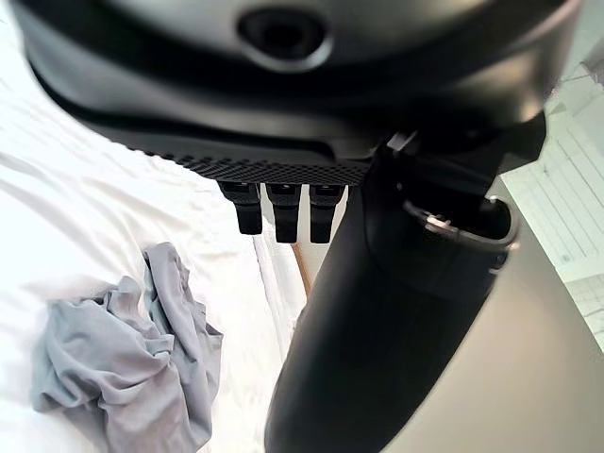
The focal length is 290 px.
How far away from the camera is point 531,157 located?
6.5 centimetres

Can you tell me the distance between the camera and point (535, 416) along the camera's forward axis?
1002 millimetres

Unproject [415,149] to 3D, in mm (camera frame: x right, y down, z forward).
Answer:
(22, -19, 63)

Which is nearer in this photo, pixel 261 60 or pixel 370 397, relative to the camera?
pixel 261 60

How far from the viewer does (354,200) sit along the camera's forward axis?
71 mm

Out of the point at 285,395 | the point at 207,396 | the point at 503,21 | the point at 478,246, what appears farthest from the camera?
the point at 207,396

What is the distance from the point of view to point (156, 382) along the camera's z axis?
27.5cm

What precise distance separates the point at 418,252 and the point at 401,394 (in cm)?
4.4

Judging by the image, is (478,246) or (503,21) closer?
(503,21)

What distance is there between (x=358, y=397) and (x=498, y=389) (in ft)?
4.137

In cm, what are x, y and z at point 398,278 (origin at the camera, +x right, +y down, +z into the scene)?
(2.1, 1.0, 7.1)

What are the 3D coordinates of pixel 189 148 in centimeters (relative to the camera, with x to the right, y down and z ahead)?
(-3.0, -2.1, 6.8)

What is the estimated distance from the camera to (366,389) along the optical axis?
0.082m

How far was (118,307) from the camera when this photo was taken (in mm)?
276

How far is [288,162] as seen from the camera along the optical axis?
70mm

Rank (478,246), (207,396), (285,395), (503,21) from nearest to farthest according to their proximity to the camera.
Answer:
1. (503,21)
2. (478,246)
3. (285,395)
4. (207,396)

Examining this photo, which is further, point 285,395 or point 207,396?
point 207,396

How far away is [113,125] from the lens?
60 millimetres

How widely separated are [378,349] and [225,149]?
6.6 cm

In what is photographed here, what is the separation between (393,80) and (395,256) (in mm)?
37

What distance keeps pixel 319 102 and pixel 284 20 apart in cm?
1.4

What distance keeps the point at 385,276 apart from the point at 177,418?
32.2 cm

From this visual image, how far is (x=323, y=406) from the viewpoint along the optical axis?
8.4 cm
